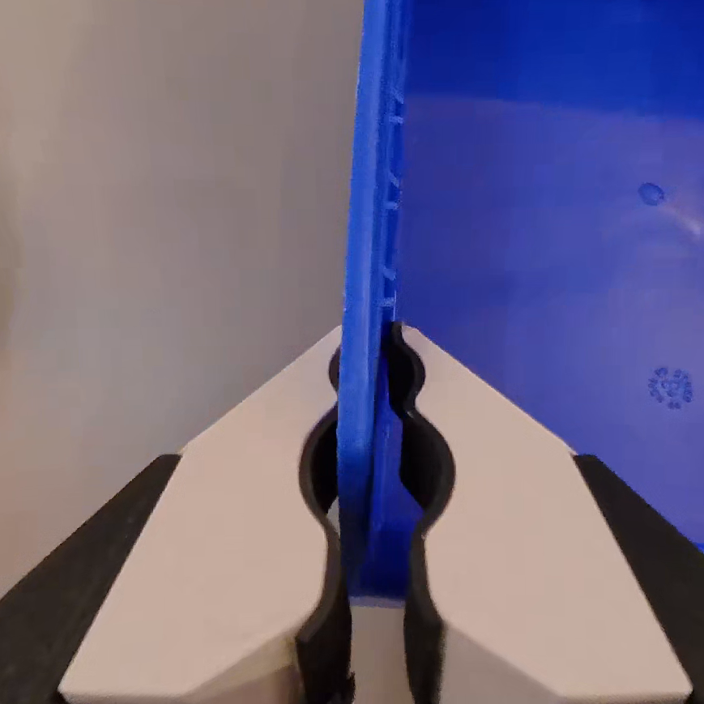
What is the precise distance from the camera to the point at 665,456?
0.647 ft

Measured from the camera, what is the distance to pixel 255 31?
0.266 metres

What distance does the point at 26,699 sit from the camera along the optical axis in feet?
0.204

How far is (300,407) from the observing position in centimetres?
10.4

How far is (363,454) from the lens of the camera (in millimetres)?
105

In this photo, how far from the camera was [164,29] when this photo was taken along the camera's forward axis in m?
0.264

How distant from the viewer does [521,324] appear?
0.214 meters

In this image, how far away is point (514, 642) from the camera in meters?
0.066

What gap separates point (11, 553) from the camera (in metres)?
0.180
